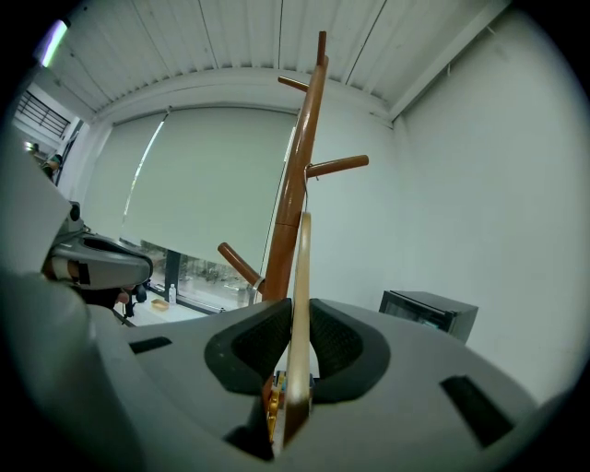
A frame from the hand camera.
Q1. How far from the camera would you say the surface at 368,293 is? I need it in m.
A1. 0.995

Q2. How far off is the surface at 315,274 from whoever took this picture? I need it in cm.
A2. 95.4

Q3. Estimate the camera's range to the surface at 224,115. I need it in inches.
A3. 45.9

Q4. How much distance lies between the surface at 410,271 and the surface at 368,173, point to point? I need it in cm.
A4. 86.7

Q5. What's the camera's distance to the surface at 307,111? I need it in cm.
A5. 19.5

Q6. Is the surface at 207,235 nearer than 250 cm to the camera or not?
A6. yes

